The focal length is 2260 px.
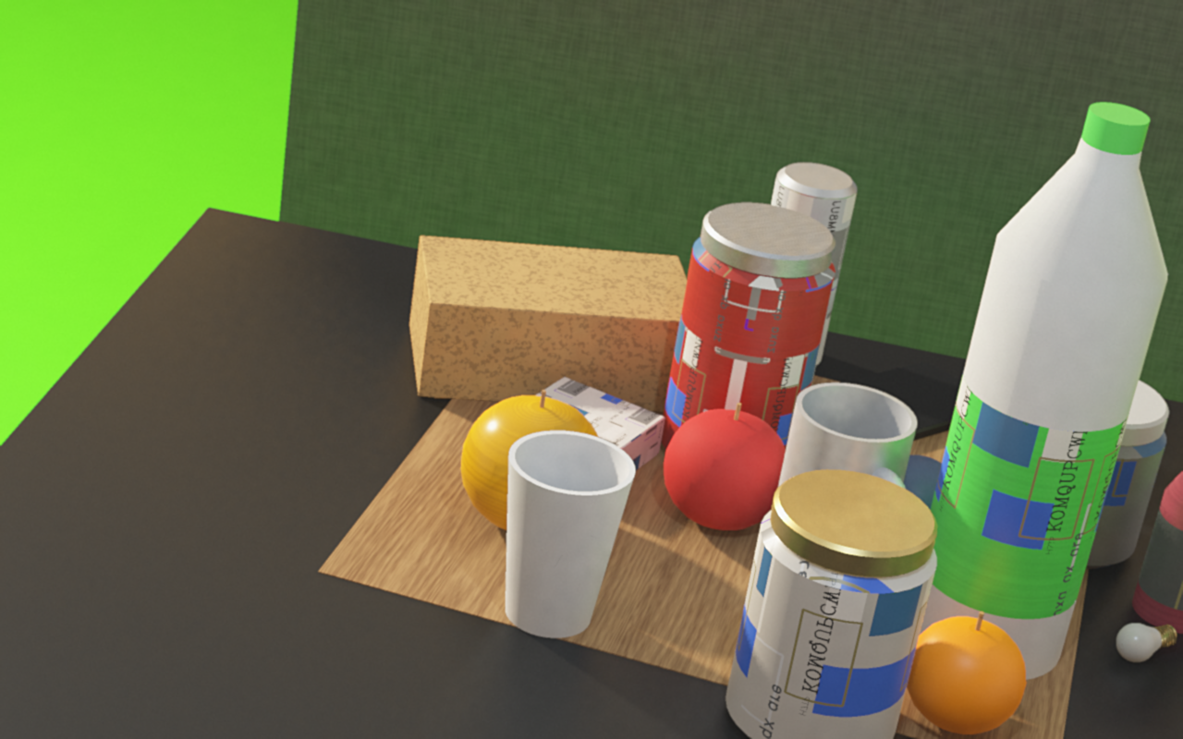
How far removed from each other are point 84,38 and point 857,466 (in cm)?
288.1

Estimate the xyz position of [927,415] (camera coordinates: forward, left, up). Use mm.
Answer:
(1473, -219, -30)

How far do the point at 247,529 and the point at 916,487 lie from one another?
14.98 inches

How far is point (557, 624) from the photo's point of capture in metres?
1.190

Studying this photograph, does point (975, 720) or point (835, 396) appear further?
point (835, 396)

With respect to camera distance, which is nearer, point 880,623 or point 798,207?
point 880,623

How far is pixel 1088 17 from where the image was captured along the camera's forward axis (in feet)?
5.613

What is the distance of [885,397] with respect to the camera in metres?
1.259

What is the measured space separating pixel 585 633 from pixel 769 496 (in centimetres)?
15.4

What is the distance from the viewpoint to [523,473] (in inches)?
45.46

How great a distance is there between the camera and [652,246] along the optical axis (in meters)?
1.850

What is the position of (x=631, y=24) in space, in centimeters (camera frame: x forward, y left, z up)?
(177.2, -3.2, 27.1)

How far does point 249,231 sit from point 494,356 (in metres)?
0.280

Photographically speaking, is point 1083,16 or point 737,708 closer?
point 737,708

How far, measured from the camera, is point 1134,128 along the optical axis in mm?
1107

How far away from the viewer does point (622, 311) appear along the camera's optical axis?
1.412 metres

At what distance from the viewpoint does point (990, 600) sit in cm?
119.8

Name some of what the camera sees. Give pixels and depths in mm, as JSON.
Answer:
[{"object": "cup", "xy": [561, 527], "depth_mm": 1155}, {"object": "bulb", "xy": [1143, 640], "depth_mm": 1245}]
